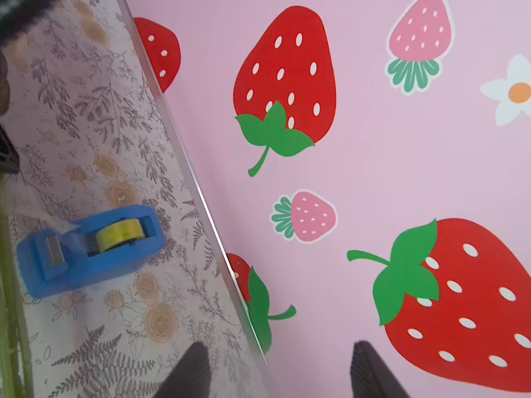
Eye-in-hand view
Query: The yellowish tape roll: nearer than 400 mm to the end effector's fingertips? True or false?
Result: True.
